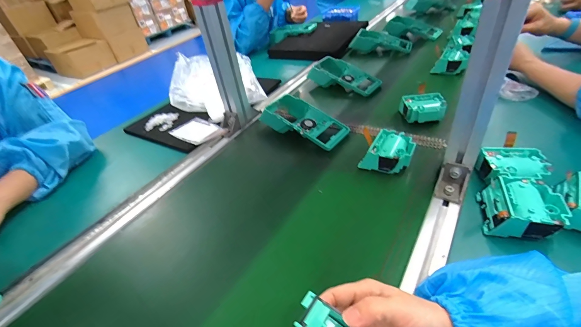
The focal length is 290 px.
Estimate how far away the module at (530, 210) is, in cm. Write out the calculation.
Endpoints: (479, 205), (569, 209)
Physical size ≈ 11.4 cm
Apparent size = sqrt((569 - 479)^2 + (209 - 205)^2) = 90 px
Depth = focal length * physical size / apparent size = 290 * 11.4 / 90 = 36.7 cm
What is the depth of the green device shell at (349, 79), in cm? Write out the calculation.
Endpoints: (312, 67), (379, 87)
Physical size ≈ 18.3 cm
Apparent size = sqrt((379 - 312)^2 + (87 - 67)^2) = 70 px
Depth = focal length * physical size / apparent size = 290 * 18.3 / 70 = 75.8 cm
